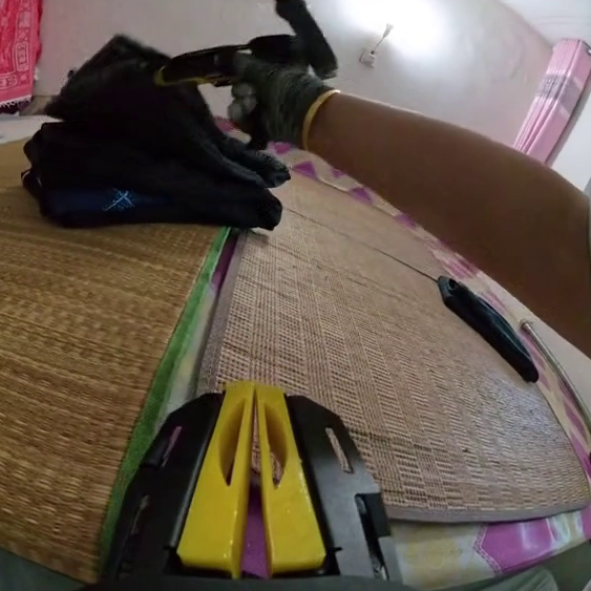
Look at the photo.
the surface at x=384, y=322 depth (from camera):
46.5 centimetres.
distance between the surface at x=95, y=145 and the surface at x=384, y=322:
47.4 centimetres.
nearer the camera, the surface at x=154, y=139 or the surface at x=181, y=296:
The surface at x=181, y=296.
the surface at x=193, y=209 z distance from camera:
42.6 centimetres.
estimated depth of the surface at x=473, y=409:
38.7 centimetres.
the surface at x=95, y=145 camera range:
29.5 centimetres.
